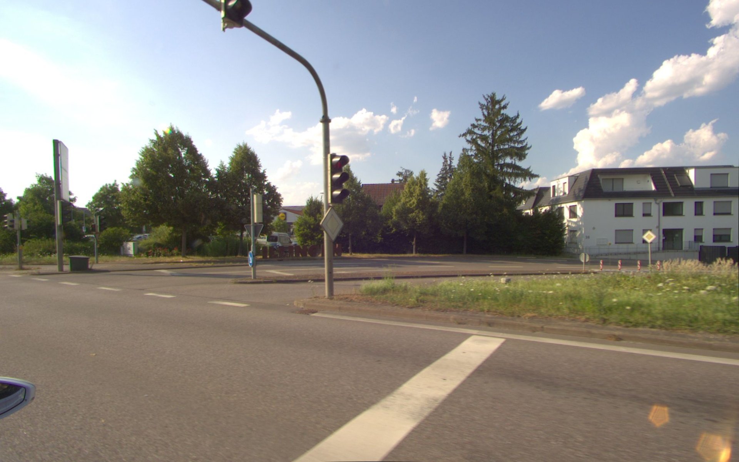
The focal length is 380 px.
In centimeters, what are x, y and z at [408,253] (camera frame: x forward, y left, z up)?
(4091, -422, -164)

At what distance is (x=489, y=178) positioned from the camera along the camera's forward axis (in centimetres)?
4171

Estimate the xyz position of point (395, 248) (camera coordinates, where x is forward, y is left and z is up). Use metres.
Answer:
(41.25, -2.72, -1.12)

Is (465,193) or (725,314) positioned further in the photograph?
(465,193)

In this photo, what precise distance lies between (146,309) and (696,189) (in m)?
54.1

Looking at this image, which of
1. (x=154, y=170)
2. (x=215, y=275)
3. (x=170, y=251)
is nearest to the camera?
(x=215, y=275)

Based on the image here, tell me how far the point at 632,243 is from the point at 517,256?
14.7 metres

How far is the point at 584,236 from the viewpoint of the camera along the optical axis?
43.0 metres

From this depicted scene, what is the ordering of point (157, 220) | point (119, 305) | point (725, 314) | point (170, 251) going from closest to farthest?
point (725, 314), point (119, 305), point (157, 220), point (170, 251)

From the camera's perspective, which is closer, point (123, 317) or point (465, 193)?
point (123, 317)

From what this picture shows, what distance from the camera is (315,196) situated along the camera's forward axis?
4347 cm

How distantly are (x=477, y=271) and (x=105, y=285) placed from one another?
1902 centimetres

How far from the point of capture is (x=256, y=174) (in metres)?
31.6

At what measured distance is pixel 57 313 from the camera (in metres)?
8.15

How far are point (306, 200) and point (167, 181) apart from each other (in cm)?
1515

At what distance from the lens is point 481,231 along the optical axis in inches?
1491

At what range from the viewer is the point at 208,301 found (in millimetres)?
9670

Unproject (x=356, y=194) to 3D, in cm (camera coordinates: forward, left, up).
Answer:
(3544, 120, 395)

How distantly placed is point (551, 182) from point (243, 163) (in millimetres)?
41496

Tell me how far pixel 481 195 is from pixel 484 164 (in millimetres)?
8021

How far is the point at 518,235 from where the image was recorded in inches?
1663

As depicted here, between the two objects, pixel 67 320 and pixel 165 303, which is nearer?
pixel 67 320

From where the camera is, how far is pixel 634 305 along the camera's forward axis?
255 inches
